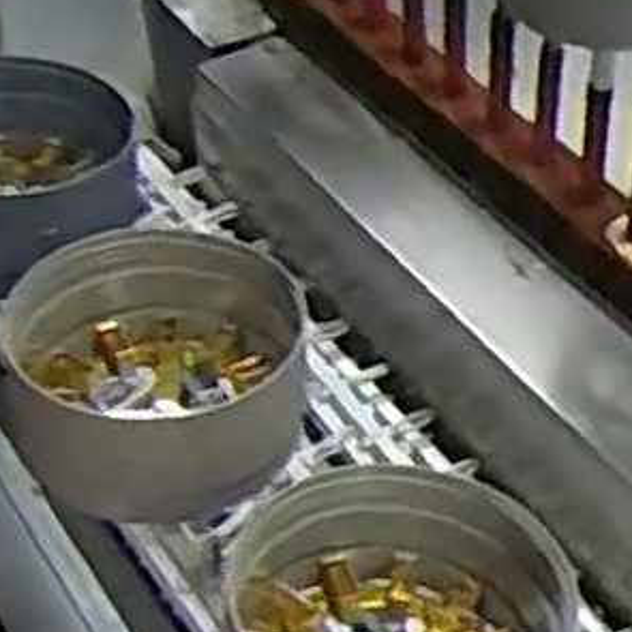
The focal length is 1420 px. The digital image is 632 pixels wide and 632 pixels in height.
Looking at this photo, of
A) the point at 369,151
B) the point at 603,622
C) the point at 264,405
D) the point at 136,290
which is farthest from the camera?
the point at 369,151

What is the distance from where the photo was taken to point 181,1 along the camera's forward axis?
120.6 cm

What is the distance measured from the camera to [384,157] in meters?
1.089

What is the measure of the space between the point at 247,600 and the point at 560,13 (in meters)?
0.400

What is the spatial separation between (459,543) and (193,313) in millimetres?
205

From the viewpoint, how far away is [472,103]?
1011mm

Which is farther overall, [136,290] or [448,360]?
[448,360]

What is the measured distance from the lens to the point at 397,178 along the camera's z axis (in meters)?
1.086

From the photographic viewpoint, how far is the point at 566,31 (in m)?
0.829

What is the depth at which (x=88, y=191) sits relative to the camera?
28.79 inches

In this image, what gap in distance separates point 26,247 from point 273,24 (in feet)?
1.665

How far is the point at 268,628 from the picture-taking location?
60.1 cm

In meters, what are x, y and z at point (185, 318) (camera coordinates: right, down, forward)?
(-0.066, 0.001, 0.738)

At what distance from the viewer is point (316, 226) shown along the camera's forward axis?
1.168 meters

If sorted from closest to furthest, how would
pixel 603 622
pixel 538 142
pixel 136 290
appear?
pixel 136 290, pixel 603 622, pixel 538 142

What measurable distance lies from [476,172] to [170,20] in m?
0.318

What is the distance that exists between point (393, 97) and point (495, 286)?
0.559ft

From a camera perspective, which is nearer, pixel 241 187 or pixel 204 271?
pixel 204 271

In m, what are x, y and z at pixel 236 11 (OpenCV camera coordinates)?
(-0.065, -0.255, 1.221)

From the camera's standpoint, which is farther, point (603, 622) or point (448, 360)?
point (448, 360)

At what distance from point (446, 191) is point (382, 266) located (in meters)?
0.081

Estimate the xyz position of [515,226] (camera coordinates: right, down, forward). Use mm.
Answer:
(141, -64, 1002)

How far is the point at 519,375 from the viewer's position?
99.1 cm
